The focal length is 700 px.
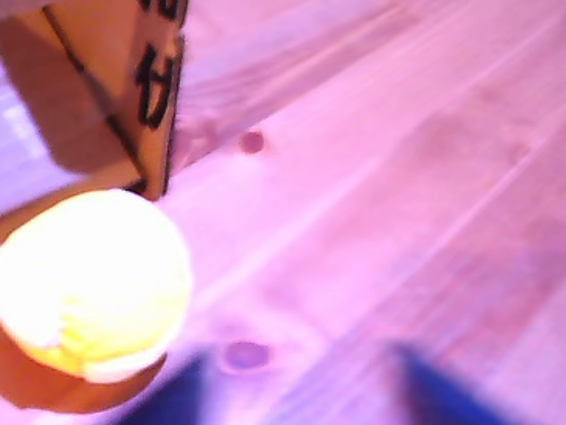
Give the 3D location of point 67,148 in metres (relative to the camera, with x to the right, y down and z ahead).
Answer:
(-0.082, -0.025, 0.266)

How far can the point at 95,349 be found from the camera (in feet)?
0.605

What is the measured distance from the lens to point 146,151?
25.7 cm

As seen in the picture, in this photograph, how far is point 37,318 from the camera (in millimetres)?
184

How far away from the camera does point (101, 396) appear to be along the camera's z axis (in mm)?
216

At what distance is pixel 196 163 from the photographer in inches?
11.18

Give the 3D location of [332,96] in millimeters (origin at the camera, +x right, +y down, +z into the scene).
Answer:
(23, -54, 329)

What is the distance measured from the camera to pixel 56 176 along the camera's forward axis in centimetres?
25.7

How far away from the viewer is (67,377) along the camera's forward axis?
0.217 meters

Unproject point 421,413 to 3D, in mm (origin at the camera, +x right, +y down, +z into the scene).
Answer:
(22, 32, 110)

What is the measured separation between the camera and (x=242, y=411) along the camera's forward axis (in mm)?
221

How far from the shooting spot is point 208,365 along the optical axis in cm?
22.9

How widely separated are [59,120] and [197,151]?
5.5cm
